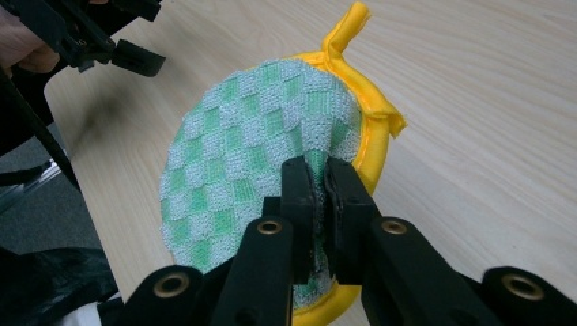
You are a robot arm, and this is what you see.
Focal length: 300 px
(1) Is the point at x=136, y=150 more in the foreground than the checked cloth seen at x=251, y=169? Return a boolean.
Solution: false
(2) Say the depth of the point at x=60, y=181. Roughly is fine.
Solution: about 119 centimetres
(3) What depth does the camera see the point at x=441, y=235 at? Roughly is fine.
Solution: about 20 centimetres
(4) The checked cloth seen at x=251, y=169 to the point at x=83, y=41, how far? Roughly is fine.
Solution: about 21 centimetres
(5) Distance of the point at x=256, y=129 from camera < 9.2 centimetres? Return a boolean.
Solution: false
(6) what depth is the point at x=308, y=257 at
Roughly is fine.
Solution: about 8 centimetres
